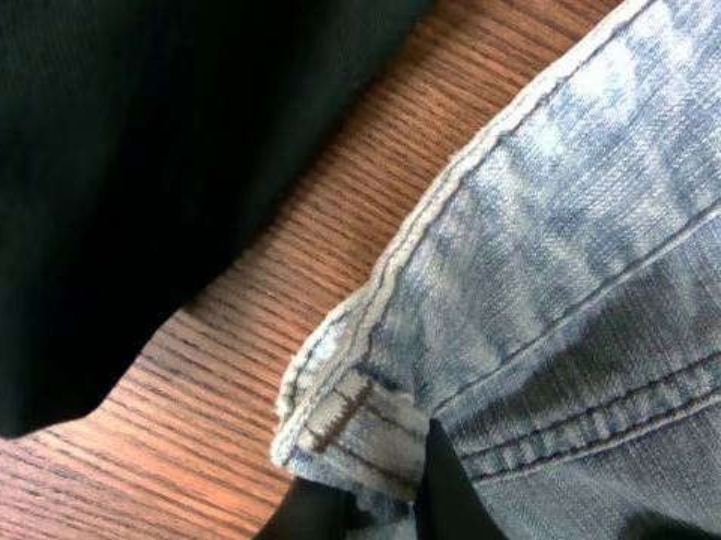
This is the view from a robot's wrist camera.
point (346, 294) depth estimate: 10 cm
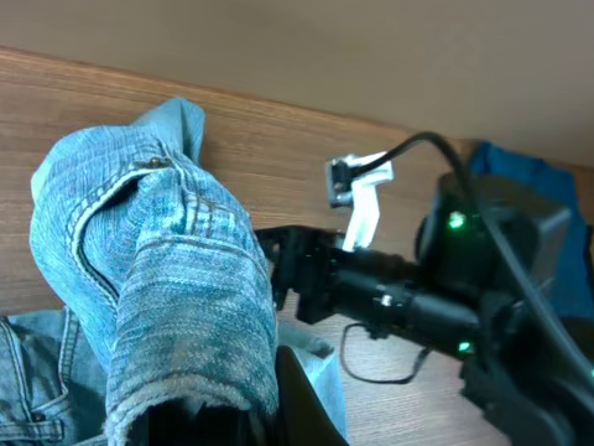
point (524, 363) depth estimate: 23 cm
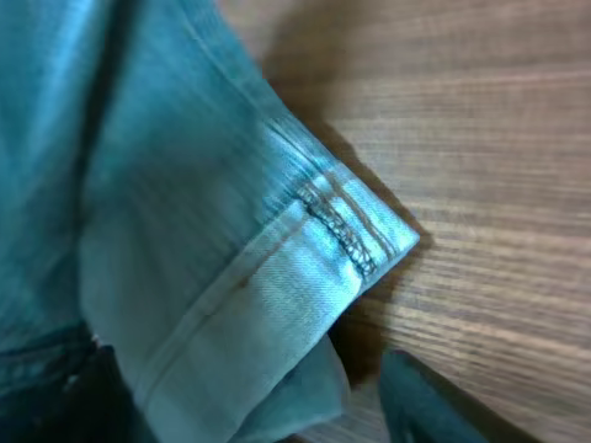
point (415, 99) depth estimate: 13 cm
